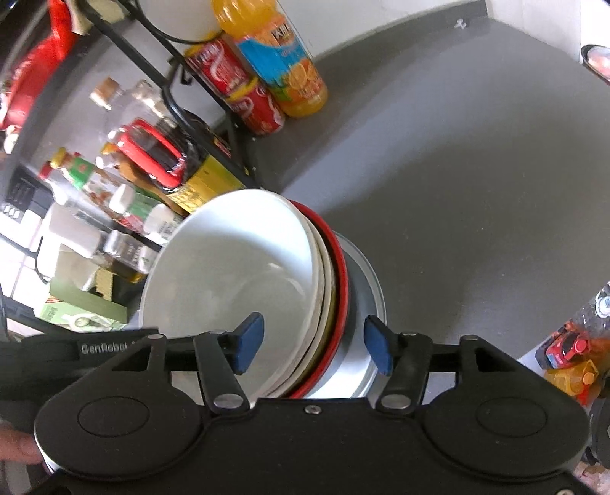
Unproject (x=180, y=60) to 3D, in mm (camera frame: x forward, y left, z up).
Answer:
(282, 179, 255)

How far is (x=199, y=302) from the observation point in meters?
0.198

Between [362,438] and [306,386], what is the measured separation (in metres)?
0.086

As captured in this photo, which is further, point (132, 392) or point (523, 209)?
point (523, 209)

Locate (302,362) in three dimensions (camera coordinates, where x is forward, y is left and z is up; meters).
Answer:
(0.125, 0.005, -0.053)

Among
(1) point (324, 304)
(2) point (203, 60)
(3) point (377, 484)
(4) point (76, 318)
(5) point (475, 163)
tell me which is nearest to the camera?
(3) point (377, 484)

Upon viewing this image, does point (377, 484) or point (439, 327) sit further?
point (439, 327)

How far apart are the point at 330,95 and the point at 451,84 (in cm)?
19.1

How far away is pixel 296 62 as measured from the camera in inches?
12.45

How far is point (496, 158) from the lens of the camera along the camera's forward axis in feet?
0.815

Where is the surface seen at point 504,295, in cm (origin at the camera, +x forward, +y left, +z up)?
(20.2, -16.5, -3.9)

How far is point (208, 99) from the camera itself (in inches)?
15.30

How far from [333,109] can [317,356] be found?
0.367m

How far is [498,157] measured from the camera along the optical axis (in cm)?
24.7

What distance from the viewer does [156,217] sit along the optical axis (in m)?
0.347

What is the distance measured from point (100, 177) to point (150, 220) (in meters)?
0.103

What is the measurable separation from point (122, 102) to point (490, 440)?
1.181 ft

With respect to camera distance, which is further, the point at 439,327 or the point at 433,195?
the point at 433,195

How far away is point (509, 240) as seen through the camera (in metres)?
0.216

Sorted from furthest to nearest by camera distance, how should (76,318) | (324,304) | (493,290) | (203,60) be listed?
(76,318) → (203,60) → (493,290) → (324,304)

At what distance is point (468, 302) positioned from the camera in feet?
0.706

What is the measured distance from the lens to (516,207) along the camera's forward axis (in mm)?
222

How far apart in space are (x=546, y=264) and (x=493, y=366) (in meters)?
0.198
